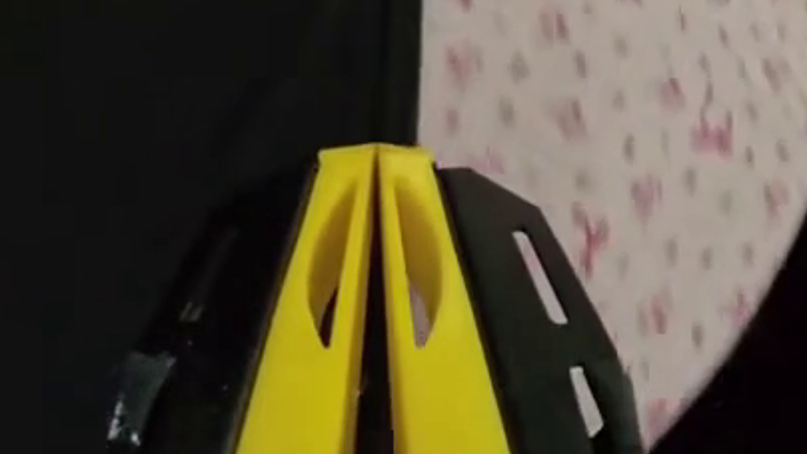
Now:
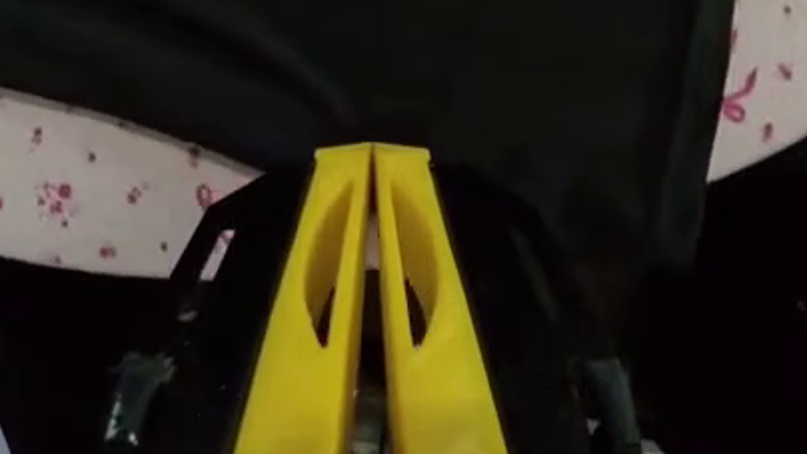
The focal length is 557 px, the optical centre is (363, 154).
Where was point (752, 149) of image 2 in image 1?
out of view
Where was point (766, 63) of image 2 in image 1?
out of view
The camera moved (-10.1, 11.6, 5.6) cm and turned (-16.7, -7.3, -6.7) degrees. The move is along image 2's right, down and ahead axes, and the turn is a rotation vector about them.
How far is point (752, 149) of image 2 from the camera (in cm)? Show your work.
In image 1: out of view, so can't triangulate
Estimated depth ≈ 16.4 cm
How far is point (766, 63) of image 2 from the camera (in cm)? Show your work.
In image 1: out of view, so can't triangulate
Estimated depth ≈ 16.1 cm
